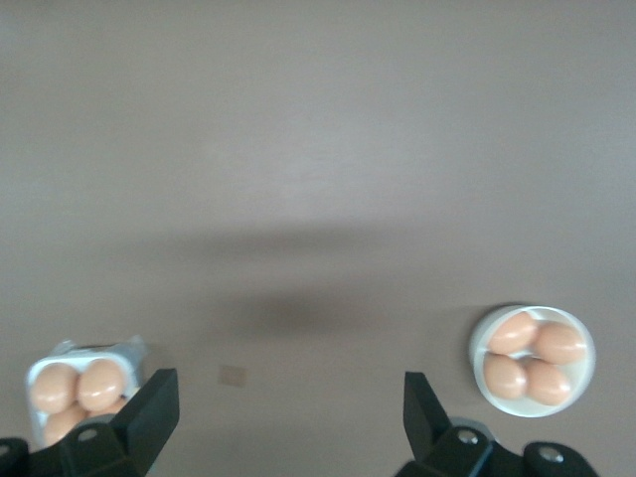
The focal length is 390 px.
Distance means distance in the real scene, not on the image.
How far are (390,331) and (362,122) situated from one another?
232 millimetres

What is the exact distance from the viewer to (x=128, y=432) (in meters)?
0.11

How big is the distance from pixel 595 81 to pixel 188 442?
608mm

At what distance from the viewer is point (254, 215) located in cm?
41.9

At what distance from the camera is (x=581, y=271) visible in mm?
432

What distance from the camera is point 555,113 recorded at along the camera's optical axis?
0.41m

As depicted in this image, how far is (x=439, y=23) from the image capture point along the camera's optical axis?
0.40m

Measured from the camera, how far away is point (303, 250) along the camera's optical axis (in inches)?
16.68

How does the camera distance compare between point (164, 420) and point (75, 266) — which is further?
point (75, 266)

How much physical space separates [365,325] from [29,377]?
1.172 feet

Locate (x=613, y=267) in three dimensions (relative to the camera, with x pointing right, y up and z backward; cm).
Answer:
(33.3, -3.2, -43.2)

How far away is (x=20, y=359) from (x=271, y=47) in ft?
1.46

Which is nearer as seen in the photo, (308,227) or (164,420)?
(164,420)

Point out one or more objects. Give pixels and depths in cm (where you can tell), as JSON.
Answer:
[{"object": "box", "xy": [37, 370], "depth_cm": 39.6}, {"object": "round white bowl", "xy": [578, 390]}]

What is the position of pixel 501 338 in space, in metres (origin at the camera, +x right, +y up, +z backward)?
(0.187, -0.102, -0.396)

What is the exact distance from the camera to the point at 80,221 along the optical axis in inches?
16.39

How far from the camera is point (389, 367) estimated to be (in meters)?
0.44
